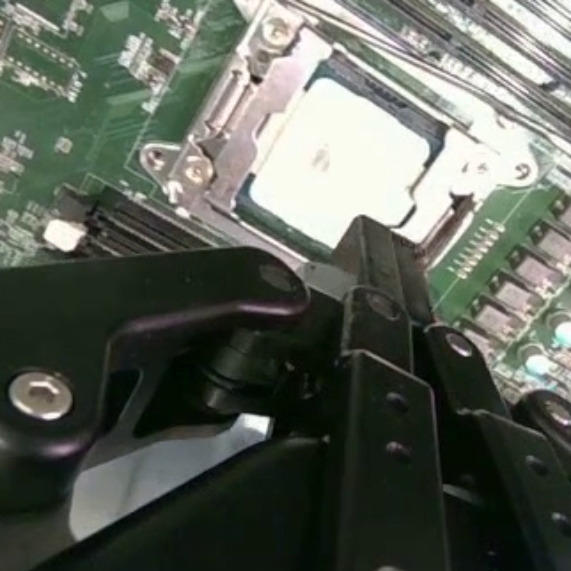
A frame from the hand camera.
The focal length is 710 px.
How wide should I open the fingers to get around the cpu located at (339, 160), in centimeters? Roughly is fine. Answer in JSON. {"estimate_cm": 5}
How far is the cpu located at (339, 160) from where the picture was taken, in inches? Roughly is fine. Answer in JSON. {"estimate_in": 8}
